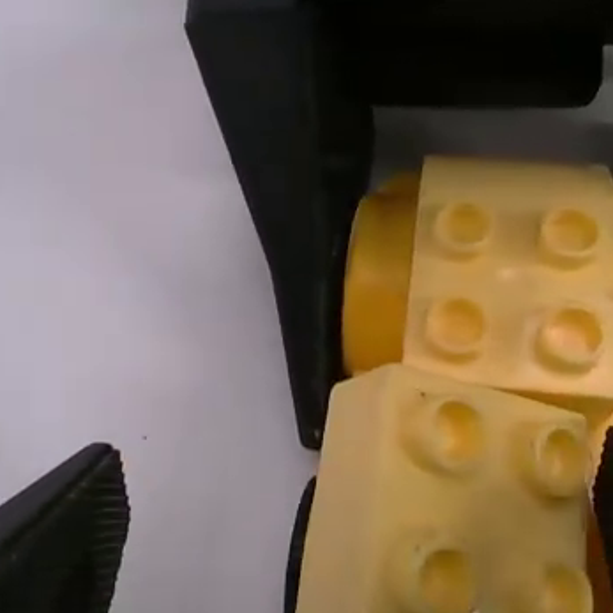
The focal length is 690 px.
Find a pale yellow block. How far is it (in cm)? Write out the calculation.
Position in the image: (447, 516)
Edge pixels: (313, 505), (587, 505)
Size in the image = 587 − 313 = 274 px
Actual size ≈ 3.6 cm
Distance = focal length × actual size / size in the image = 690 × 3.6 / 274 = 9.1 cm
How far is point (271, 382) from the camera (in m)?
0.142
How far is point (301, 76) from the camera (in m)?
0.104
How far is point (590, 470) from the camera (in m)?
0.095
